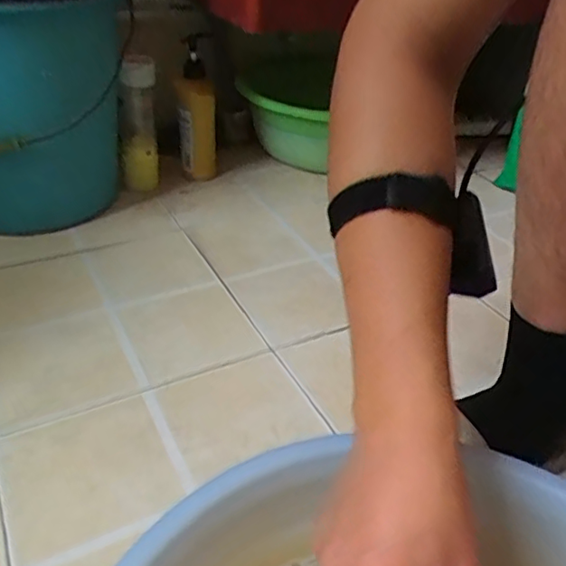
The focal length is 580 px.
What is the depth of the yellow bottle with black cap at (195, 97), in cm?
96.0
